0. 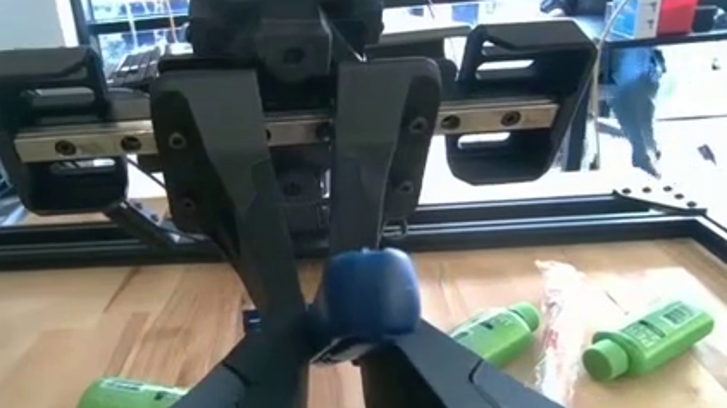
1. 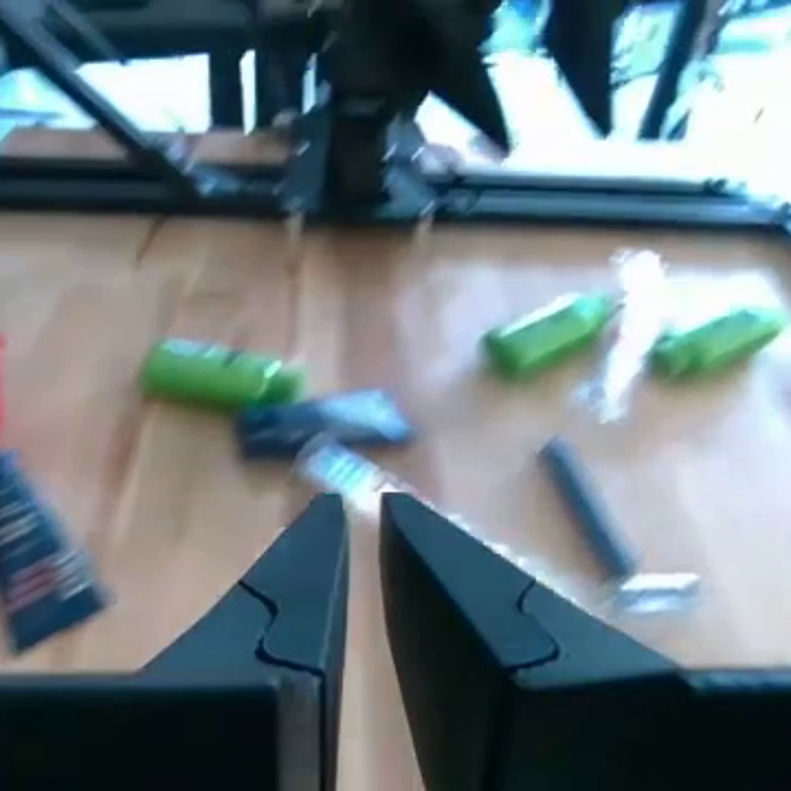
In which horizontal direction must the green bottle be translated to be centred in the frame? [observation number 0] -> left
